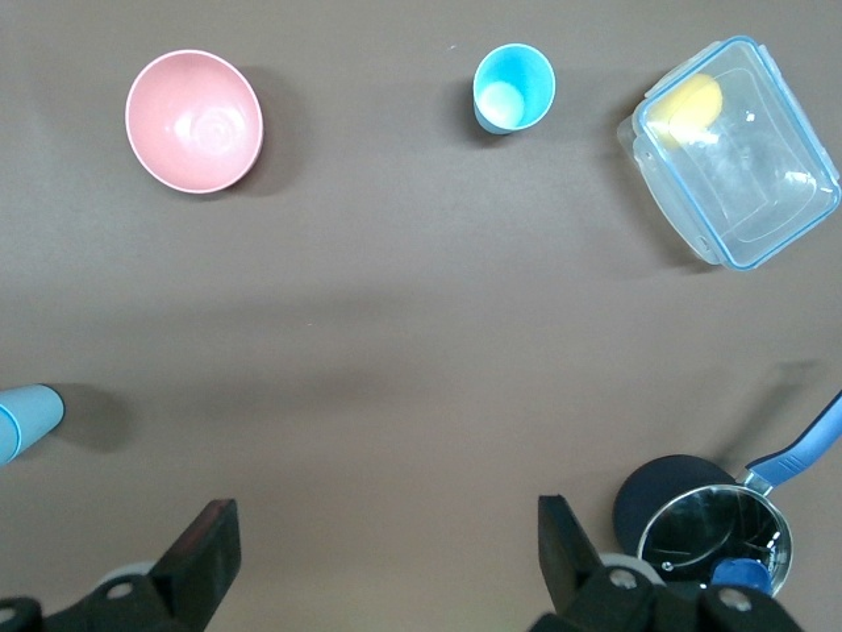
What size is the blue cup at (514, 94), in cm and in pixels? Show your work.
Actual size ≈ 8.6 cm
Edges: (514, 44), (514, 131)
Size in pixels = 131 - 44 = 87 px
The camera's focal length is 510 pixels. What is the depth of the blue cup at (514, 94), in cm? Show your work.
Distance = focal length · actual size / size in pixels = 510 · 8.6 / 87 = 50.4 cm
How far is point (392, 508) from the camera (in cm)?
62.3
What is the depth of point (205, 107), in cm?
52.5
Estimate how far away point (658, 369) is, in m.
0.60
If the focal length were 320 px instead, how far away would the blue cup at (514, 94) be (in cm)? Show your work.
Distance = focal length · actual size / size in pixels = 320 · 8.6 / 87 = 31.6 cm
